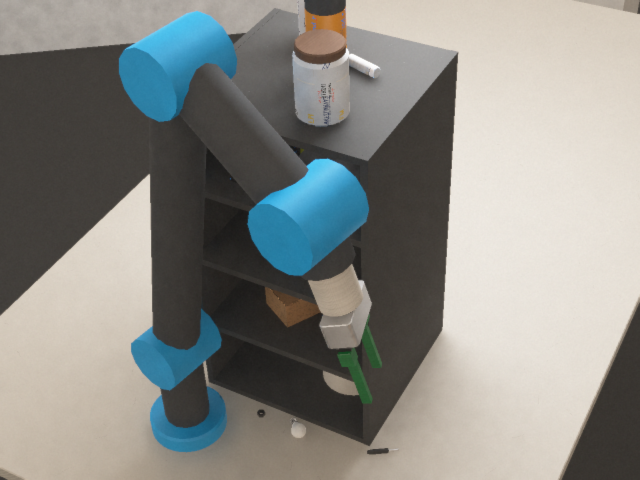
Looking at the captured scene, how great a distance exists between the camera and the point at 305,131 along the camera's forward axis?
1.53 meters

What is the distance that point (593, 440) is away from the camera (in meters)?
2.85

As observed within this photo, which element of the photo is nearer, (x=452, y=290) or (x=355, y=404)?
(x=355, y=404)

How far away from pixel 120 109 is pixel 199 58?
2.86m

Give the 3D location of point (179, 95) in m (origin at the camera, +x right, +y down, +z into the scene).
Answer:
(-0.171, -0.175, 1.316)

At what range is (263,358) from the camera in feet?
6.62

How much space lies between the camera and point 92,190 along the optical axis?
373.8cm

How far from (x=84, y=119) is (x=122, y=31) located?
55.7 centimetres

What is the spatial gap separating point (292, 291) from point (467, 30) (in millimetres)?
1440

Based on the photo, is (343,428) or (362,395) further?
(343,428)

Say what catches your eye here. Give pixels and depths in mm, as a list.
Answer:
- jar [321,77]: 1477 mm

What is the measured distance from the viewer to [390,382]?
1869 mm

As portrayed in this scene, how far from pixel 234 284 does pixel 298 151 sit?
1.077 feet

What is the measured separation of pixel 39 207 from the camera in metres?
3.68

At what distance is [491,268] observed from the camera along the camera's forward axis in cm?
220.2

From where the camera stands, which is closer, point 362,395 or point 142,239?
point 362,395

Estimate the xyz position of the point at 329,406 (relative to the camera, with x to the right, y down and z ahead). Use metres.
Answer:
(0.017, 0.295, 1.924)

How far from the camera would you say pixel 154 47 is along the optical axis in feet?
4.30
